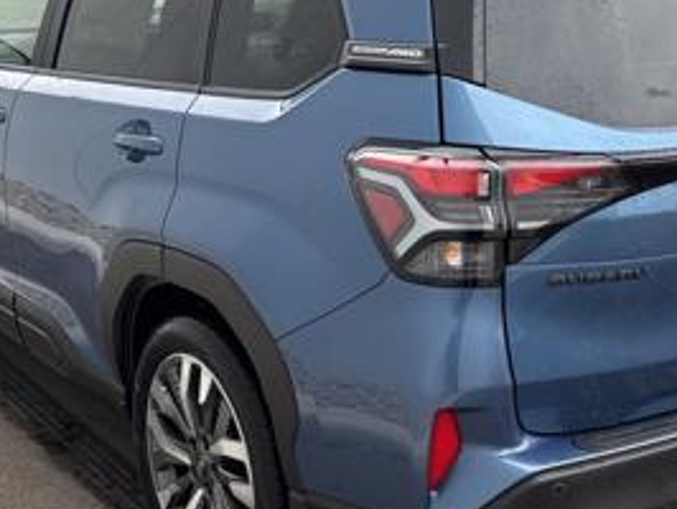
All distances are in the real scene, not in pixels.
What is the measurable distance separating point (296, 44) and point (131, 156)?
0.68m

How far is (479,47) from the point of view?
232 centimetres

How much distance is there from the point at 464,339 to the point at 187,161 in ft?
3.29

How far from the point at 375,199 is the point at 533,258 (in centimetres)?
34

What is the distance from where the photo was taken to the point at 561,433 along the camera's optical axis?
7.55 feet

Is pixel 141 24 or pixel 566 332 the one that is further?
pixel 141 24

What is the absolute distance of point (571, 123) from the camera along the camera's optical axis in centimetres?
228

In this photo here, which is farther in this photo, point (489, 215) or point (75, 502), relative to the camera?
point (75, 502)

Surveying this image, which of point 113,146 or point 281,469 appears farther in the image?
point 113,146

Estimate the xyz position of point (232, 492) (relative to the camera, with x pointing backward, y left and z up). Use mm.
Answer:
(-2952, 259, -587)

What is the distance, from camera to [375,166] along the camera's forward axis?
2.35 meters

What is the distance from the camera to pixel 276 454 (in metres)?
2.76

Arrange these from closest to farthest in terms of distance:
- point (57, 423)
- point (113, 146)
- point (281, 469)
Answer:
point (281, 469) → point (113, 146) → point (57, 423)

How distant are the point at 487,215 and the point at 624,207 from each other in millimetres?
275

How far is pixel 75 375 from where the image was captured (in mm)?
3726

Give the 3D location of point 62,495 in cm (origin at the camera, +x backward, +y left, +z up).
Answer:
(-381, 87, -76)

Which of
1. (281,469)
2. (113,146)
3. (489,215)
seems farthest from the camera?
(113,146)

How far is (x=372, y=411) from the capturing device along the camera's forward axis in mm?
2401

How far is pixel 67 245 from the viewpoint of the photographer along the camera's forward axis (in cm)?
353

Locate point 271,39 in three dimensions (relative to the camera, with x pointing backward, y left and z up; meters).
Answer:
(-2.81, 0.15, 0.50)

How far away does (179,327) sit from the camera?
3012 millimetres

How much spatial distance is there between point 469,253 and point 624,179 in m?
0.33

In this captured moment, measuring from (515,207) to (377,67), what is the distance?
0.44m
